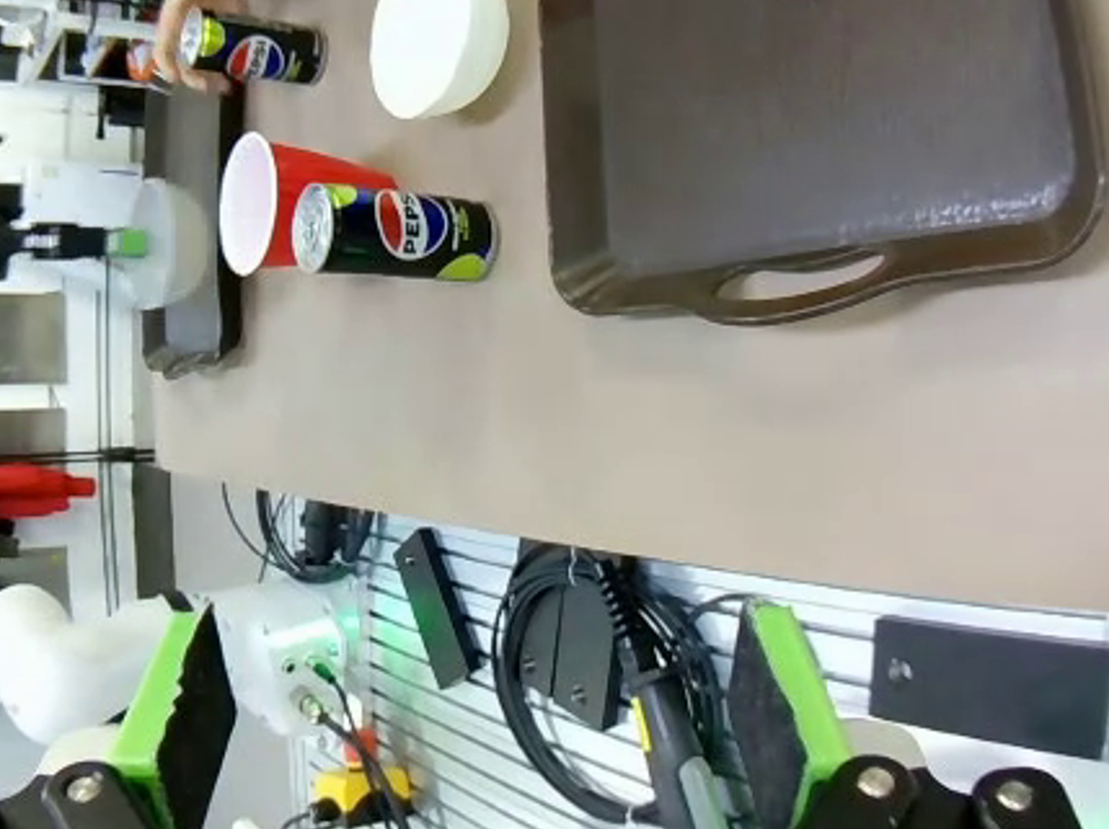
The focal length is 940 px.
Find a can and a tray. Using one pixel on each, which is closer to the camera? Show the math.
Can: pixel (355, 231), depth ≈ 51.1 cm
Tray: pixel (813, 65), depth ≈ 37.5 cm
Compare the depths: 37.5 < 51.1
Answer: tray
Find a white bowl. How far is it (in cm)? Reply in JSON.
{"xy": [440, 14], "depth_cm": 53.3}
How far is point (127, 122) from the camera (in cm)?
346.0
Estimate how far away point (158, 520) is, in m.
3.95
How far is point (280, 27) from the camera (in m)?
0.73
